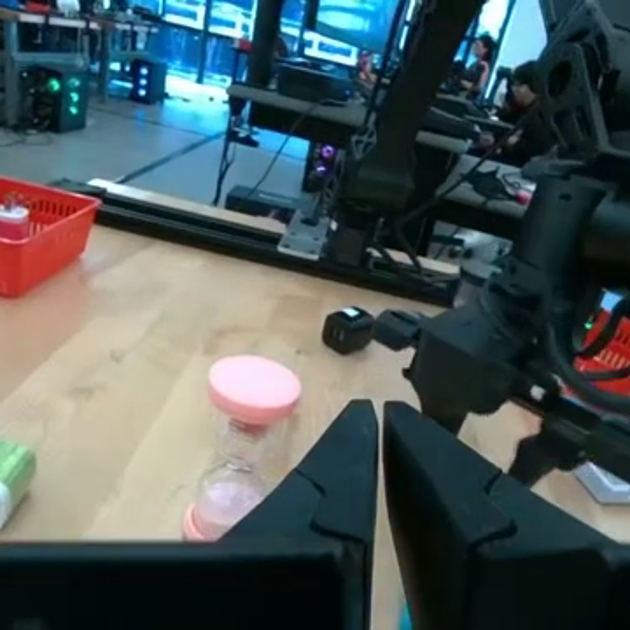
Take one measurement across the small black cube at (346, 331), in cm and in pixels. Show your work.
True size ≈ 4.5 cm
Edge pixels: (341, 354), (353, 306)
Size in pixels = sqrt((353 - 341)^2 + (354 - 306)^2) = 49 px
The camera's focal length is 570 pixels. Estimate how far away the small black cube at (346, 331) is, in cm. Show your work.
Depth = focal length * true size / size in pixels = 570 * 4.5 / 49 = 52.3 cm
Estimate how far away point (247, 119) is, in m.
1.111
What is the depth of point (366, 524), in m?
0.063
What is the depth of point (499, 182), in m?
1.056
